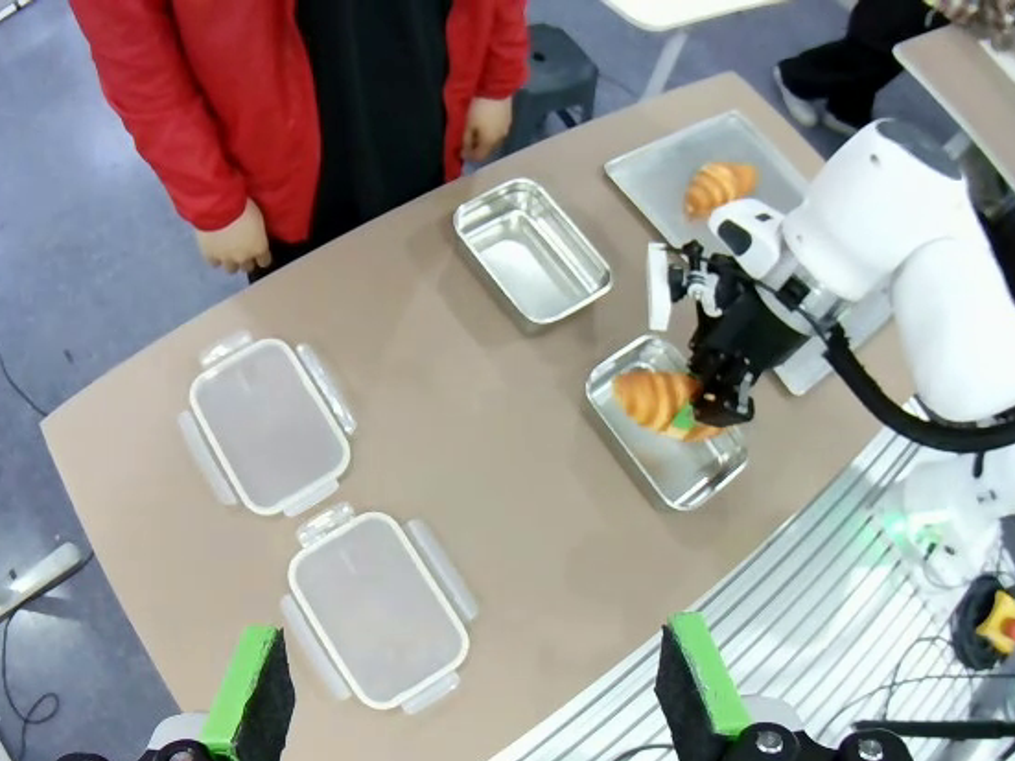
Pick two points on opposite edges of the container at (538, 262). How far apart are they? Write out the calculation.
Actual size ≈ 18.1 cm
Edge pixels: (489, 192), (575, 312)
Size in the image = √((575 - 489)² + (312 - 192)²) = 148 px
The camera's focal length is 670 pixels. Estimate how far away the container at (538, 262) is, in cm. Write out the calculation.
Depth = focal length · actual size / size in the image = 670 · 18.1 / 148 = 81.9 cm
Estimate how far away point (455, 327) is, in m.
0.77
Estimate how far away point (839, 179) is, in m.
0.39
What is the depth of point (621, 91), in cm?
205.1
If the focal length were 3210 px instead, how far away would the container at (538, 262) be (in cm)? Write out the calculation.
Depth = focal length · actual size / size in the image = 3210 · 18.1 / 148 = 392.6 cm
